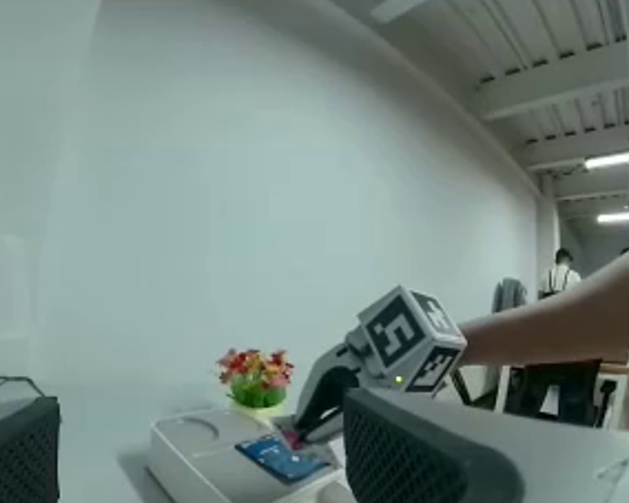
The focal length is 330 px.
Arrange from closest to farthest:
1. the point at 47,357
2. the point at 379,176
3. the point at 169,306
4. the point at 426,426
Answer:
the point at 426,426 → the point at 47,357 → the point at 169,306 → the point at 379,176

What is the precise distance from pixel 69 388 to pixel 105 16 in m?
1.282

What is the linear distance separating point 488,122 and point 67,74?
3.618m

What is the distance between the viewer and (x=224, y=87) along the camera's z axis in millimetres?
1268

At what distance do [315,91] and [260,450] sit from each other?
5.302 feet

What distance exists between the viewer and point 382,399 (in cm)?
9.2

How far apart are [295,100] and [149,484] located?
1.576 meters

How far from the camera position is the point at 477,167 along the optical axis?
3.141m

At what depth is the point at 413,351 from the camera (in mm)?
308

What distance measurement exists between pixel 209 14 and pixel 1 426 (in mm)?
1626

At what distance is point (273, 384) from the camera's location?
669mm

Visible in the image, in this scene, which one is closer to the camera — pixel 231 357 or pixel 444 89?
pixel 231 357

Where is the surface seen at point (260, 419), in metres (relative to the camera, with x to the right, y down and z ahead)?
(-0.094, 0.350, 0.663)

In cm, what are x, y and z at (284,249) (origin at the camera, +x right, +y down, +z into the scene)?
(-12.8, -0.9, 149.5)

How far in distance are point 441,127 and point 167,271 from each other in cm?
241.2

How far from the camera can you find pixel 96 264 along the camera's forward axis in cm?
92.5

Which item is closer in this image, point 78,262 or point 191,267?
point 78,262

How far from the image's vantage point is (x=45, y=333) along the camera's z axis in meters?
0.804

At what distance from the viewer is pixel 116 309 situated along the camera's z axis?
38.44 inches

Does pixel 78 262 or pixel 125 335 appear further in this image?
pixel 125 335

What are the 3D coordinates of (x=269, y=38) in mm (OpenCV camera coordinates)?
(-159, -1024, 1446)

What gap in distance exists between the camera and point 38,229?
62.6cm

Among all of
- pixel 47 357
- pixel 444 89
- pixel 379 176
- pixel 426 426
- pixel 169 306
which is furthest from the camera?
pixel 444 89
